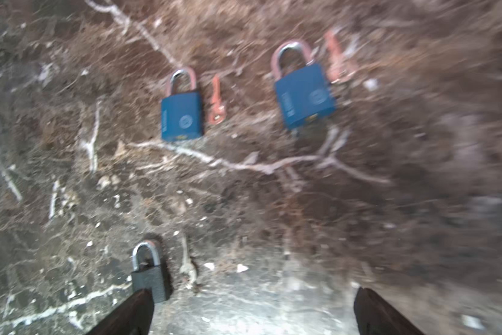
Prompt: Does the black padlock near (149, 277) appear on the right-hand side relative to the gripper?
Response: no

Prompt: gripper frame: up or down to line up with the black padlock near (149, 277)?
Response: down

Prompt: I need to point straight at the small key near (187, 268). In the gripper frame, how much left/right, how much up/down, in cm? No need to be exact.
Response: left: 5 cm, down: 5 cm

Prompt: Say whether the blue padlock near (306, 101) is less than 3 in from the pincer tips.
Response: no

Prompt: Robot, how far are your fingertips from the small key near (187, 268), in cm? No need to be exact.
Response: approximately 10 cm

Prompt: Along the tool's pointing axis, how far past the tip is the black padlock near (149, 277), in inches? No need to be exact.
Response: approximately 2 in

